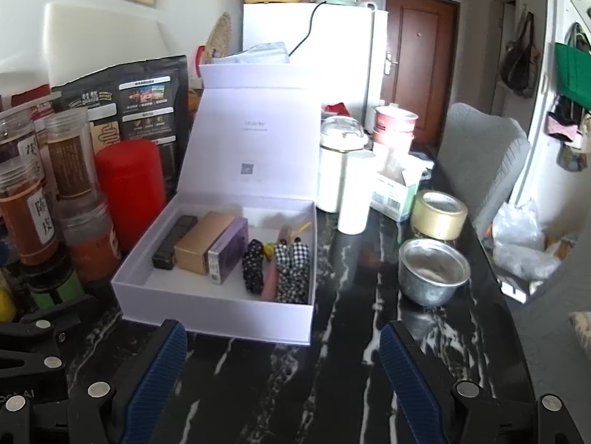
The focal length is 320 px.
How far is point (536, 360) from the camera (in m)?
0.384
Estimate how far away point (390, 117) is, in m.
0.544
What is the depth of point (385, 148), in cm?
56.6
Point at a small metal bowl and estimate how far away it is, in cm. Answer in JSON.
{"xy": [432, 268], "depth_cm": 41.9}
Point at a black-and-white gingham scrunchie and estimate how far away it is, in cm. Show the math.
Location: (291, 256)
Opposite edges: (277, 270), (309, 270)
Size in the image = 309 - 277 = 32 px
Physical size ≈ 3.8 cm
Distance from the camera = focal length · physical size / size in the image = 320 · 3.8 / 32 = 38.0 cm
